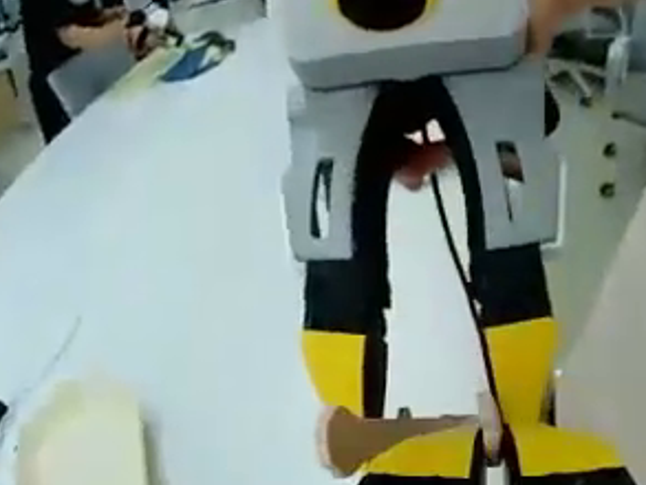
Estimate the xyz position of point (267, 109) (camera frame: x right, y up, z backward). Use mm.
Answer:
(-130, 279, -984)

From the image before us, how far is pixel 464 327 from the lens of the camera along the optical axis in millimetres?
459

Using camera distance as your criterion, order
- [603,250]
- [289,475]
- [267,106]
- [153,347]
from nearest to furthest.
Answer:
1. [289,475]
2. [153,347]
3. [267,106]
4. [603,250]

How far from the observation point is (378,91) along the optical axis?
14.7 centimetres

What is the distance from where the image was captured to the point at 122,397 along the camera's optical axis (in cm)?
49.1

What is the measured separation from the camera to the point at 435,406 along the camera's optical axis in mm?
402

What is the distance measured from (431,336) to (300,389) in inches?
5.66

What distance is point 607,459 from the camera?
0.239ft

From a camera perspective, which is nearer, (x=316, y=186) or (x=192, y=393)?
(x=316, y=186)

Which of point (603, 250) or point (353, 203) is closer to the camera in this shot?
point (353, 203)

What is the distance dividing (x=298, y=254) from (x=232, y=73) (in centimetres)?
120.8

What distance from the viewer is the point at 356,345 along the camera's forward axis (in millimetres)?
135

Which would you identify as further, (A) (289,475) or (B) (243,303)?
(B) (243,303)

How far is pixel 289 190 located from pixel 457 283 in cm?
39.5

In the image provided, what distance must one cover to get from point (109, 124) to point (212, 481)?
41.64 inches

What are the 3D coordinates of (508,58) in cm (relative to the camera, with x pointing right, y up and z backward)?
(5.4, 5.7, -12.7)

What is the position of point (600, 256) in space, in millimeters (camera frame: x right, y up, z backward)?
(1000, -66, -1485)

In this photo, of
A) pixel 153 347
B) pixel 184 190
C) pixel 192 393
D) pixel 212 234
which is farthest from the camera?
pixel 184 190

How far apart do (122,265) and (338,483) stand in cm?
47.4

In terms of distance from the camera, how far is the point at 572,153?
196.8cm

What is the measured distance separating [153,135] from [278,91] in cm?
31.6

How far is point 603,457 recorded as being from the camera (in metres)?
0.07

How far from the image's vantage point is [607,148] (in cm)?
190.8
